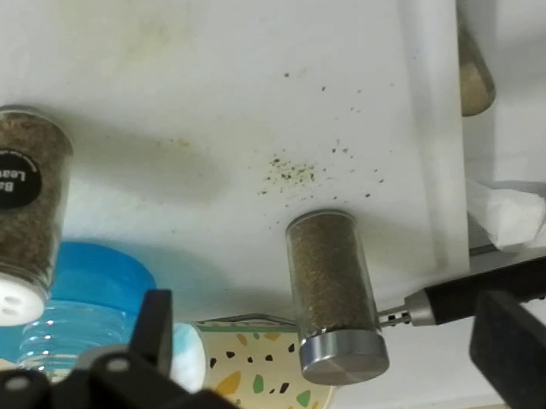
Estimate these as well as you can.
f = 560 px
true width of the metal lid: 0.043m
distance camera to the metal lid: 0.274m
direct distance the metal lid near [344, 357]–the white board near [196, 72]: 0.151m
